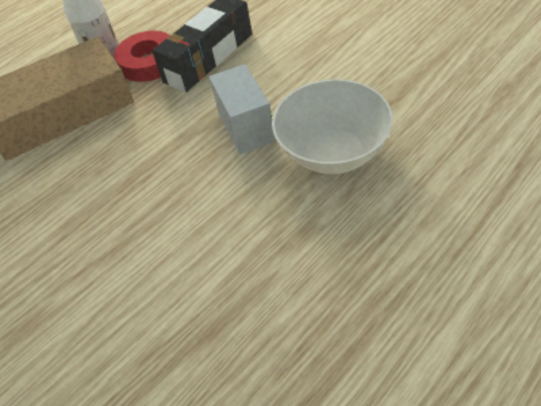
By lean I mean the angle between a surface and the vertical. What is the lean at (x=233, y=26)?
0 deg
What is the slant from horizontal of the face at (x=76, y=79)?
1 deg
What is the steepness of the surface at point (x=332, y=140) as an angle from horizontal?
0 deg
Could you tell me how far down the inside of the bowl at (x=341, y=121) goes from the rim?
4.0cm
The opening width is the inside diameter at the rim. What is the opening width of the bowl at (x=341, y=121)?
10.0cm
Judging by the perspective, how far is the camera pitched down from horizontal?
51 deg
